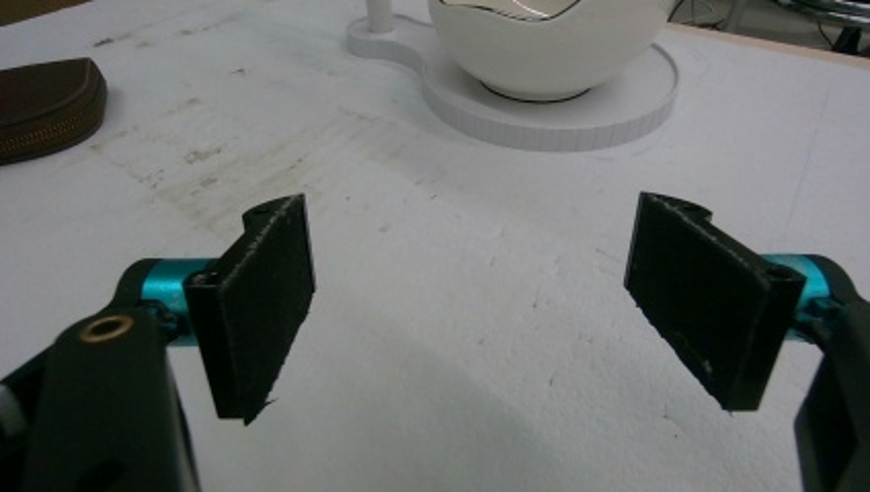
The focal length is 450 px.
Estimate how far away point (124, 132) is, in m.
0.291
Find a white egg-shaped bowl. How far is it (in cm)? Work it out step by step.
Pixel: (542, 56)
Edges: (446, 50), (645, 50)
Size in pixels = 645 - 446 = 199 px
Actual size ≈ 10.6 cm
Distance from the camera = focal length * actual size / size in pixels = 450 * 10.6 / 199 = 24.0 cm
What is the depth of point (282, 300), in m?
0.093
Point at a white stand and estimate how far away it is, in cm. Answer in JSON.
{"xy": [606, 117], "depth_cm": 25.2}
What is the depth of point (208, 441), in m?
0.146
